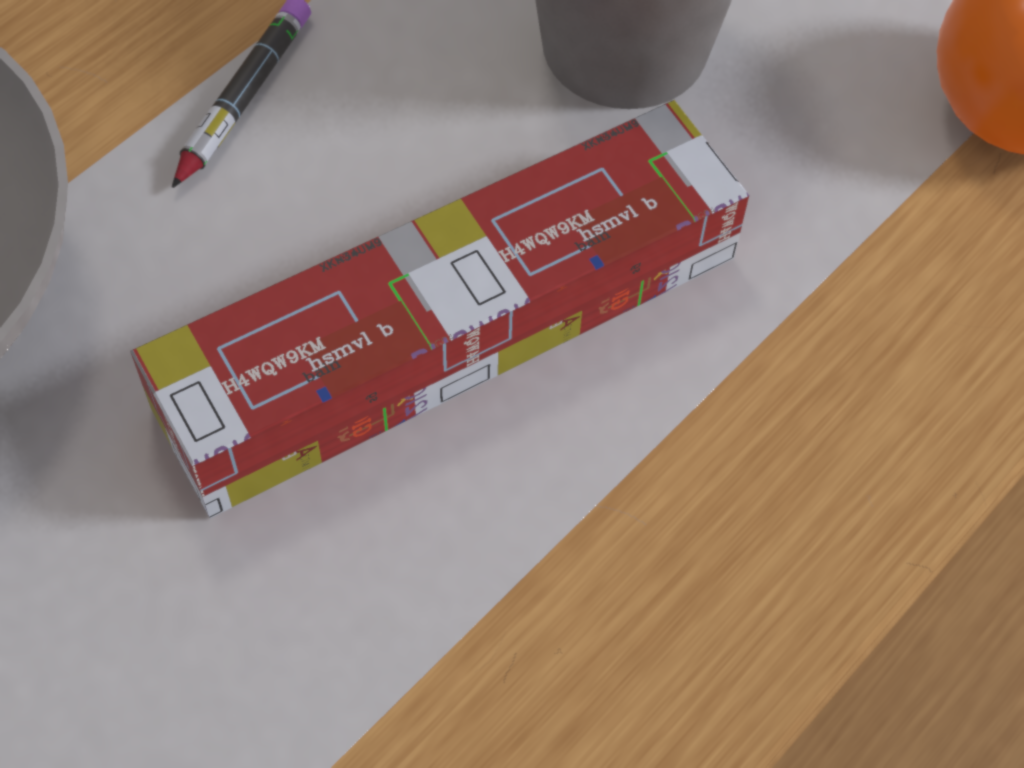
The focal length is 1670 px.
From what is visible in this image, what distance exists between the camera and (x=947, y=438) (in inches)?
21.86

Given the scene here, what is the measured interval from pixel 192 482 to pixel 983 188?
300 millimetres

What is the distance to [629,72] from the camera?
0.596 m

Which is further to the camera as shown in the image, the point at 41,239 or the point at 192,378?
the point at 41,239

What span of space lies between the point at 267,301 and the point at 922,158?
0.813ft

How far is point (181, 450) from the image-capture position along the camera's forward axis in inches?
20.21

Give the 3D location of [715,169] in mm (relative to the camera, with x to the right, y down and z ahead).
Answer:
(68, -72, 558)

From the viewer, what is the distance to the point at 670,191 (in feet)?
1.815

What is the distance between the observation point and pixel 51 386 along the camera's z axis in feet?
1.832

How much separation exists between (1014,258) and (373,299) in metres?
0.230

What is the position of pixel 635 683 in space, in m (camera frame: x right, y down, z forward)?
(0.038, 0.092, 0.512)

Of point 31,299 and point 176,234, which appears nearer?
point 31,299

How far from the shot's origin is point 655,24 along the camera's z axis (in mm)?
568

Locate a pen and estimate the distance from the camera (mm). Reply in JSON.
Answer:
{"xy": [241, 89], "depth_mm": 608}

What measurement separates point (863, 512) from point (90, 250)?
27.9 cm

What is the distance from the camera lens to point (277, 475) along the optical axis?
0.536m

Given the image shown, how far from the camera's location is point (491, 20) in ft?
2.096
